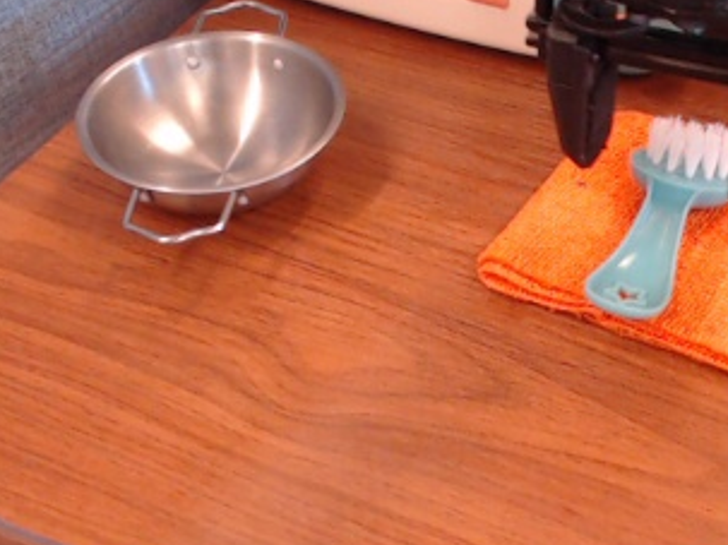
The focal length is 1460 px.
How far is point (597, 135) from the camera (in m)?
0.48
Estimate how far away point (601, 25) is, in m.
0.46
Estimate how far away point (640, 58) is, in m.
0.46
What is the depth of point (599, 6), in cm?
46.4
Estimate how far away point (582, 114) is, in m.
0.47
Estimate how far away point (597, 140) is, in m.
0.49
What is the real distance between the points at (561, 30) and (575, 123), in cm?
3.3
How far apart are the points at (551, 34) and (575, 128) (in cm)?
3.3
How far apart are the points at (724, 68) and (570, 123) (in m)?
0.05
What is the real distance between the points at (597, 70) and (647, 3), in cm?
3.5
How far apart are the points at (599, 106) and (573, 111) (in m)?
0.01
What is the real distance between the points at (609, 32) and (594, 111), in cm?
2.8
